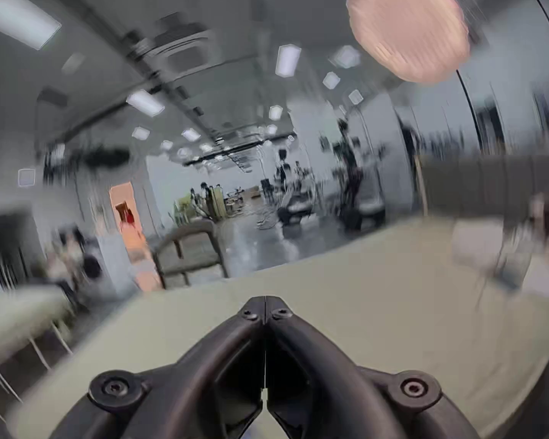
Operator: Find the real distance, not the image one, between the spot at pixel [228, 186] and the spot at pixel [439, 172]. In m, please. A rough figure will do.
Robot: 7.40 metres
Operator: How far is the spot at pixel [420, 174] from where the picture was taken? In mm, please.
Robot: 1244 millimetres
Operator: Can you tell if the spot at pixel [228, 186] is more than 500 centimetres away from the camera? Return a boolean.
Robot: True
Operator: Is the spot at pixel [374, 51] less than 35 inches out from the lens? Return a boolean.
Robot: False
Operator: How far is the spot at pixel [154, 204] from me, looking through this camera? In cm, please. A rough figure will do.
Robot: 657 centimetres
